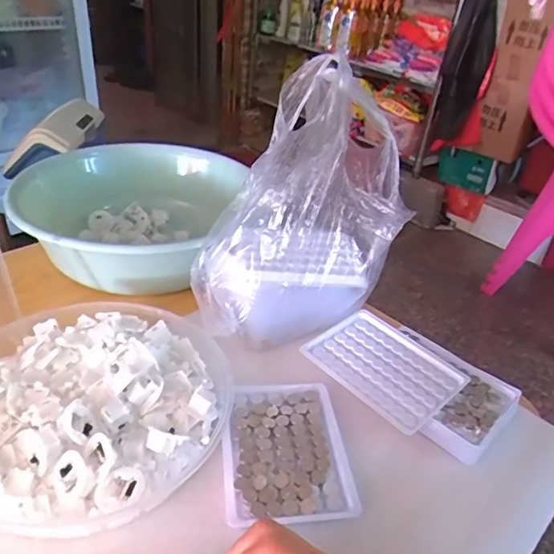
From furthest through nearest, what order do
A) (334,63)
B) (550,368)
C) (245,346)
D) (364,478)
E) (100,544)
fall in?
(550,368) → (245,346) → (334,63) → (364,478) → (100,544)

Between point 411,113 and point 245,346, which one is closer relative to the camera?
point 245,346

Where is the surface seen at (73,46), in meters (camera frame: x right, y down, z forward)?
(-0.717, -0.813, 1.785)

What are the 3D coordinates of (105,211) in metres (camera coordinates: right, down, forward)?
(-0.239, -0.091, 0.708)

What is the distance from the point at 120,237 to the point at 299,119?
308 mm

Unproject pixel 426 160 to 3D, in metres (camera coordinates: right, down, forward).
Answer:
(0.739, -0.573, 2.503)

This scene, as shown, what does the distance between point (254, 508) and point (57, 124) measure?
95.7 centimetres

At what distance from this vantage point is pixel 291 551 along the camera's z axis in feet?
0.832

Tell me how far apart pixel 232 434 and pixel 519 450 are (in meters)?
0.255

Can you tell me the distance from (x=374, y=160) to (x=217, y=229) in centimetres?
17.2

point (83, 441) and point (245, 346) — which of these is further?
point (245, 346)

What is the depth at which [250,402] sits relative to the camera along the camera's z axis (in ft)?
1.455

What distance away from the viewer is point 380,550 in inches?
13.94

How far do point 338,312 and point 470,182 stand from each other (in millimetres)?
2168

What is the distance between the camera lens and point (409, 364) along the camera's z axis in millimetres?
473

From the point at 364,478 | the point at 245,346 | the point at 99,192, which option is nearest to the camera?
the point at 364,478

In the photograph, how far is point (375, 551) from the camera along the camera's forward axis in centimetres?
35.3

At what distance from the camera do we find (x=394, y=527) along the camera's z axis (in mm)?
370

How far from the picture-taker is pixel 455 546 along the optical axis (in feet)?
1.218

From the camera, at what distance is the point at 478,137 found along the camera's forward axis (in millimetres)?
2336

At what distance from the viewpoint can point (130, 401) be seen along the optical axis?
0.404 m

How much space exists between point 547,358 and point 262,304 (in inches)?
59.93

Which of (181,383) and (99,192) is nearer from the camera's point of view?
(181,383)
